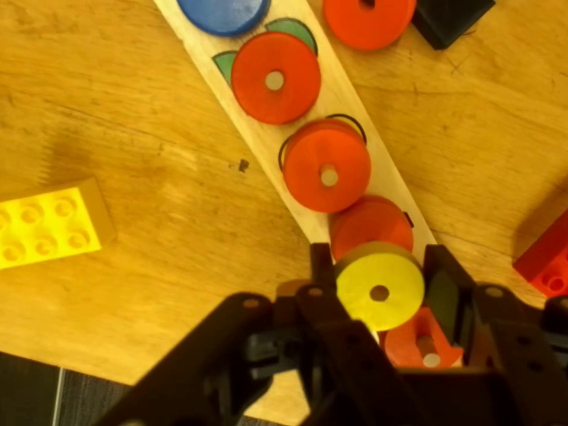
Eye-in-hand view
What is the depth value of the yellow brick at pixel (30, 228)?
20.6 cm
Point (429, 299) and the wooden platform at pixel (252, 127): which is further from the camera?
The wooden platform at pixel (252, 127)
What's the as-the-crow-flies distance from point (178, 368) to the wooden platform at pixel (252, 127)?
12.6 cm
Camera distance of point (178, 368)?
9.4 cm
In three-dimensional space, how far apart are point (429, 299) and the yellow brick at pixel (30, 228)?
17.9 cm
I want to know how far point (378, 302) is from the camera.
16.1 cm
